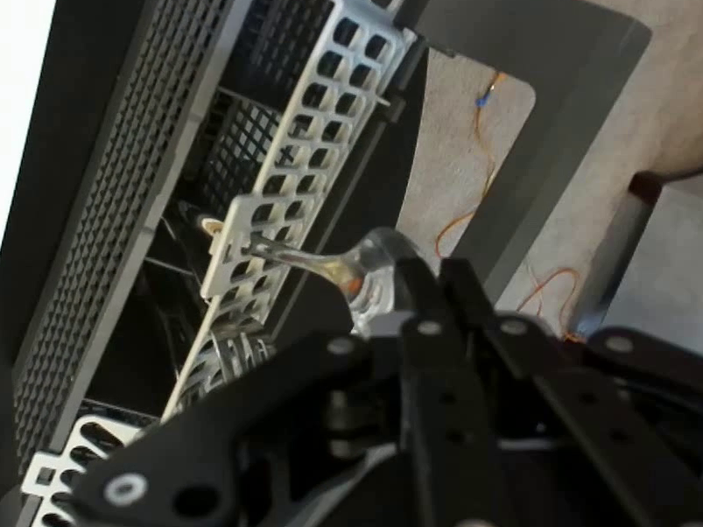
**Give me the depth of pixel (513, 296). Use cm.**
213.6 centimetres

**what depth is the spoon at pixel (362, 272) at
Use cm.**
19.1 centimetres

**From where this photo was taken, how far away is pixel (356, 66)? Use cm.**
27.2 centimetres

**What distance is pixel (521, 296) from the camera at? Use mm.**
2162 millimetres

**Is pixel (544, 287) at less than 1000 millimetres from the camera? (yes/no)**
no

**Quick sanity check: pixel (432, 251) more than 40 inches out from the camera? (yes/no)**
yes

